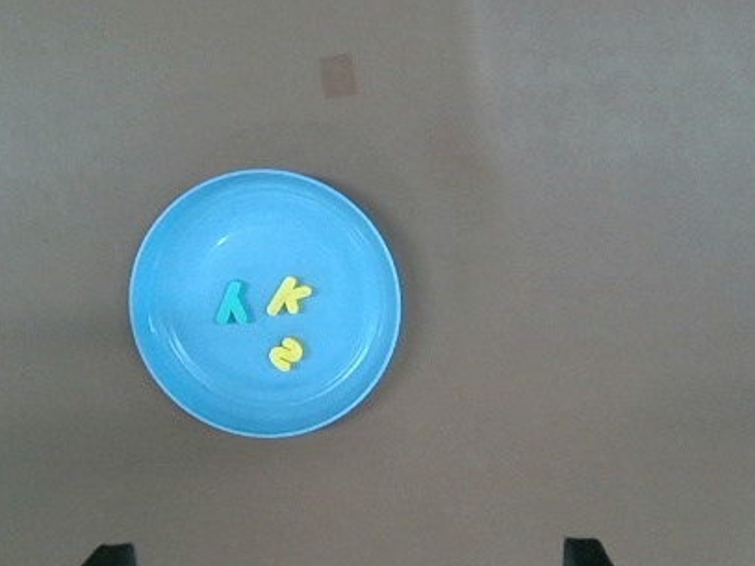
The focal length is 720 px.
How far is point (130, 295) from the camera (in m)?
0.52
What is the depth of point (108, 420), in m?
0.56
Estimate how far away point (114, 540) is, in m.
0.57
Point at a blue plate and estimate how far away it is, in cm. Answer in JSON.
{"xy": [264, 375], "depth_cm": 54.7}
